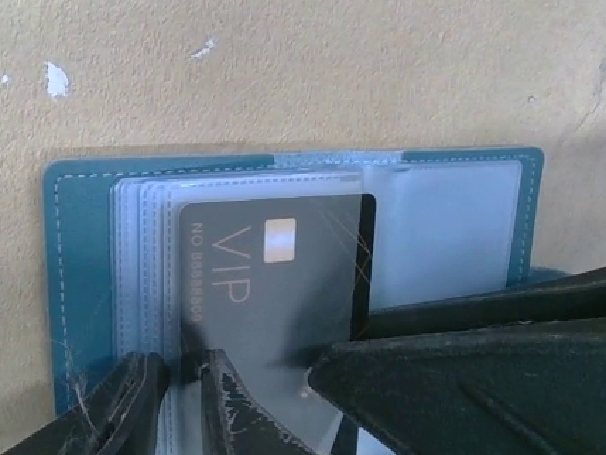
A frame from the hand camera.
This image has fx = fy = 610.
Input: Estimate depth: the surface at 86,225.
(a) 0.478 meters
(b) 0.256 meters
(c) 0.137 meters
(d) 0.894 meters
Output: c
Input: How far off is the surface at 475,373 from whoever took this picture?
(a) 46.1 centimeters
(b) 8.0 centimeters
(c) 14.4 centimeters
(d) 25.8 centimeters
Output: c
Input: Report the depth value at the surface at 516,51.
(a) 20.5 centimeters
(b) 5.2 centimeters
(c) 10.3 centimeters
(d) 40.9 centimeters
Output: a
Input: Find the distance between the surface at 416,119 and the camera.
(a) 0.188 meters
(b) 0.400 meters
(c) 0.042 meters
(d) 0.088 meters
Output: a
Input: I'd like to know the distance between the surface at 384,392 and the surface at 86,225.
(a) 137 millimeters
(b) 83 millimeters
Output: b
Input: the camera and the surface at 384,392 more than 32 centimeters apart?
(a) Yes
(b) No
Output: b
